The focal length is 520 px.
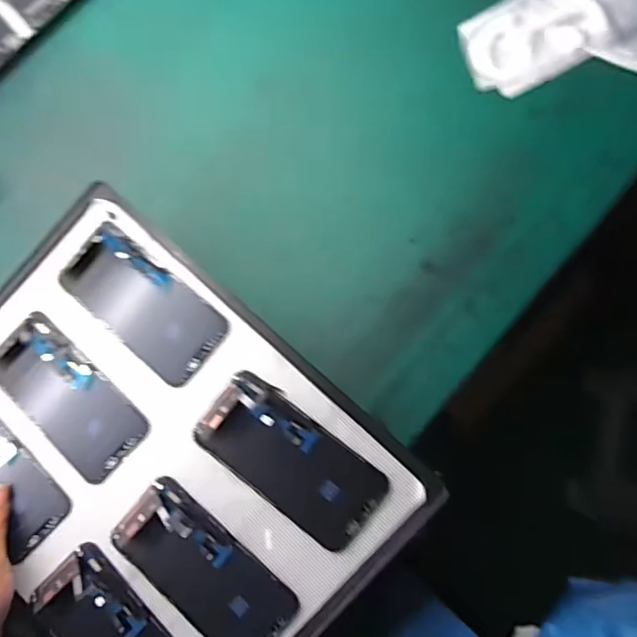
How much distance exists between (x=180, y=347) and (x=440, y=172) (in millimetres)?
377

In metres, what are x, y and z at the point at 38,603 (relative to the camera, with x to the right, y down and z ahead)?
(-0.216, 0.222, 0.354)

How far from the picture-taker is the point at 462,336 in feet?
1.864

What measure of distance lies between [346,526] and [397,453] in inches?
2.64

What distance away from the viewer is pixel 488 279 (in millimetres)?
585

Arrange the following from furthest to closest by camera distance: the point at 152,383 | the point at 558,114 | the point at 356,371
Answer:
1. the point at 558,114
2. the point at 356,371
3. the point at 152,383

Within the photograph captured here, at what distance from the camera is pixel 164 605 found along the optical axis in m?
0.374

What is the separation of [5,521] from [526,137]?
2.119 ft

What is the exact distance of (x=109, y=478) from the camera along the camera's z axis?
0.393 meters

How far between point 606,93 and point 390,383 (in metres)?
0.387

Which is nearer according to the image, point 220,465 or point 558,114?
point 220,465

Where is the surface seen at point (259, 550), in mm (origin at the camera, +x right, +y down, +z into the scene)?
(-47, 182, 385)

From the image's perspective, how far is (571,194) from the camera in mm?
614

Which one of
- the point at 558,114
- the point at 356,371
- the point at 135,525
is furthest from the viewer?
the point at 558,114

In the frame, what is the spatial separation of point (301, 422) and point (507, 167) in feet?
1.299

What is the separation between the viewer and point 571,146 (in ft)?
2.061

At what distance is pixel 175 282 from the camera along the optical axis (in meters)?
0.420

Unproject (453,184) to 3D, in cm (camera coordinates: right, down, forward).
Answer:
(14.2, -14.3, 62.6)

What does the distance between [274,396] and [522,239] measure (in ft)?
1.133

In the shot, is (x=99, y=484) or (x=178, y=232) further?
(x=178, y=232)

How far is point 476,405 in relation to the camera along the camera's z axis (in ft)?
3.390

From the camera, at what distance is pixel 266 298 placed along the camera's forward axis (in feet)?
1.993

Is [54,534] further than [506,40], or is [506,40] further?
[506,40]
